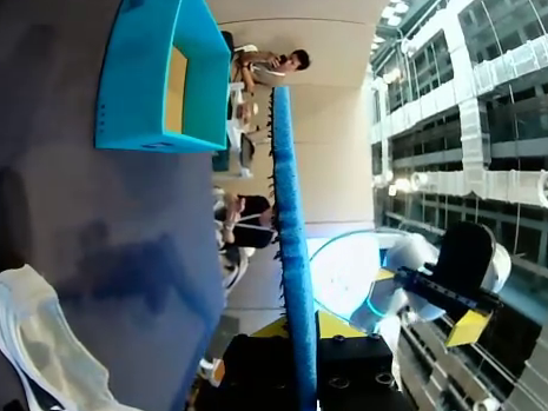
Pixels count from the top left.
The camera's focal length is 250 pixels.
<question>Point (488, 262) is how far from the camera? (in m) Tell me briefly.</question>
<answer>It's 0.19 m away.</answer>
<question>Distance, point (430, 345) to point (401, 118)? (in m) Tell me briefly.</question>
<answer>That's roughly 5.55 m.</answer>
<question>Depth estimate for point (104, 217), please. (in m) Tell me briefly.</question>
<answer>Looks like 0.35 m.</answer>
<question>Depth-wise, which is further back, point (430, 345) or point (371, 214)? Tell me briefly.</question>
<answer>I think point (430, 345).</answer>
<question>what is distance of point (401, 118) to the camera
(in m) Tell me briefly.</question>
<answer>5.08 m, roughly.</answer>
<question>quick check: point (396, 24) or point (199, 154) closer to cam? Tell me briefly.</question>
<answer>It looks like point (199, 154) is nearer.</answer>
<question>What distance separates point (371, 214) from point (104, 217)? (in m) Tell me briefly.</question>
<answer>I get 2.35 m.</answer>
<question>Point (396, 24) is how far from point (199, 154)? (in m) Tell me briefly.</question>
<answer>Around 5.92 m.</answer>
